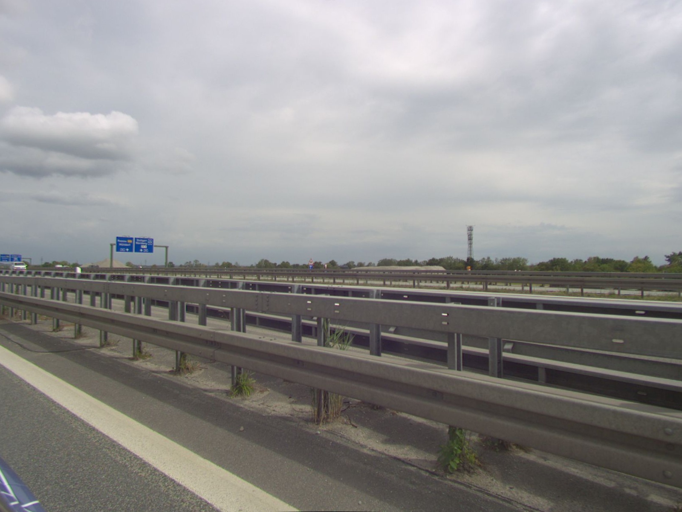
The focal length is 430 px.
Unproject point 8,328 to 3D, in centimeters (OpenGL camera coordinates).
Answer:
(-788, -166, -993)

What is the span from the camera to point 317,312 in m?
12.6

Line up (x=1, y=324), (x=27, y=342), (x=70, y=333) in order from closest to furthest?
(x=27, y=342)
(x=70, y=333)
(x=1, y=324)

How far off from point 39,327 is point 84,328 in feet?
4.09

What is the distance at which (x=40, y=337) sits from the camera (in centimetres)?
877

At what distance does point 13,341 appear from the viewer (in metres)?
8.23

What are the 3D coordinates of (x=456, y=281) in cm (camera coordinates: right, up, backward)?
(558, -118, -2074)

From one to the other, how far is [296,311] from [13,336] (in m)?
6.92

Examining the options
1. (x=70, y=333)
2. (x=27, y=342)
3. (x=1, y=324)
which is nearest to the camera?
(x=27, y=342)

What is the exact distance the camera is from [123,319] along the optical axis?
38.4ft

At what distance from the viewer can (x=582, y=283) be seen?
17.0 meters

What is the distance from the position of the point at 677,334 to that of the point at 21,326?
12575mm

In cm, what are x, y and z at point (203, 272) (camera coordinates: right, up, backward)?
(-1240, -142, -3795)

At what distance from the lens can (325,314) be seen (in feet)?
39.9

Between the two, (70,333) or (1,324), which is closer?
(70,333)

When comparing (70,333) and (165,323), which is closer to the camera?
(70,333)

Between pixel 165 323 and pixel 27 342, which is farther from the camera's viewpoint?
pixel 165 323

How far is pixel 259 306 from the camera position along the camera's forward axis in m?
14.7

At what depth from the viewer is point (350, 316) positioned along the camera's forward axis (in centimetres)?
1153

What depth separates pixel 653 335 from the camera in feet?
7.16

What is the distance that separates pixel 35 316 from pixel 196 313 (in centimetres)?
551

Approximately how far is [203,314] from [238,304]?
8322 mm

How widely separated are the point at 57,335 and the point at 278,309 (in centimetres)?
607
